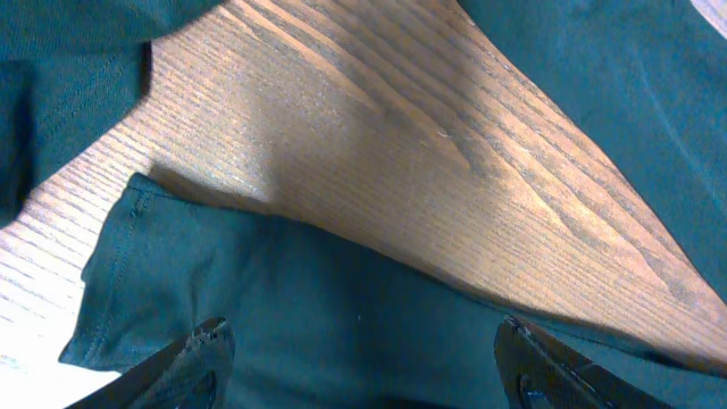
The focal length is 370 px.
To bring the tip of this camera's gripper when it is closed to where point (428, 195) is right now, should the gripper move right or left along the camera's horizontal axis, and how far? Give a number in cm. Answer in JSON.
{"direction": "right", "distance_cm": 3.6}

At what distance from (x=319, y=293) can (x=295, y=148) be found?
7.7cm

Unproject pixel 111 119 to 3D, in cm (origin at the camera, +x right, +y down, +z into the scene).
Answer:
(-12.0, -4.0, 17.2)

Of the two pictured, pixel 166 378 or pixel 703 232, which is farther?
pixel 703 232

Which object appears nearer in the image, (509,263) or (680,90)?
(509,263)

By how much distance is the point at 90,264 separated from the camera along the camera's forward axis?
0.167 meters

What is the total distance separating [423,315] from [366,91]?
0.419ft

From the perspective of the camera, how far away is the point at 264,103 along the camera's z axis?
192mm

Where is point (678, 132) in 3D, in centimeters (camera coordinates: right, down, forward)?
(21.2, -4.9, 24.8)

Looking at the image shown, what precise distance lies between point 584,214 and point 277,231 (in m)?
0.187

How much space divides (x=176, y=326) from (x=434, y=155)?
6.29 inches

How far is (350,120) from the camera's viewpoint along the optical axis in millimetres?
201

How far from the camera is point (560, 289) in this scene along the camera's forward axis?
225mm

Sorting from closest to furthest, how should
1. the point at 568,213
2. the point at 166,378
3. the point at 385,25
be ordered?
the point at 166,378
the point at 385,25
the point at 568,213

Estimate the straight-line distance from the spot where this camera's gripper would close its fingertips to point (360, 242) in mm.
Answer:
106

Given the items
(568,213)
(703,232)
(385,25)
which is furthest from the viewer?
(703,232)

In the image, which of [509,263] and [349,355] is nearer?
[349,355]

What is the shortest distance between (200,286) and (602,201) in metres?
0.241

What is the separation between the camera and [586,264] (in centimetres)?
22.9

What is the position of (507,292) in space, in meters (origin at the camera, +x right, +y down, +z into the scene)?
(0.083, 0.052, 0.217)

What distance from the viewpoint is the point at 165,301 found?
0.174m

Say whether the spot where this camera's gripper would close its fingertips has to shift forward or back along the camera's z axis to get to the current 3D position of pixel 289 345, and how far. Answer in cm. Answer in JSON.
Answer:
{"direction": "forward", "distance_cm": 9.2}

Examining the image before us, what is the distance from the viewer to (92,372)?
170 mm

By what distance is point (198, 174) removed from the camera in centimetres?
18.4

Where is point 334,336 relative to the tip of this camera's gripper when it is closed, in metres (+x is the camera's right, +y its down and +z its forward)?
(-0.016, 0.035, 0.097)

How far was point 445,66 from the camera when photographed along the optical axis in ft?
0.704

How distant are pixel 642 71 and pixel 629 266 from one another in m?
0.130
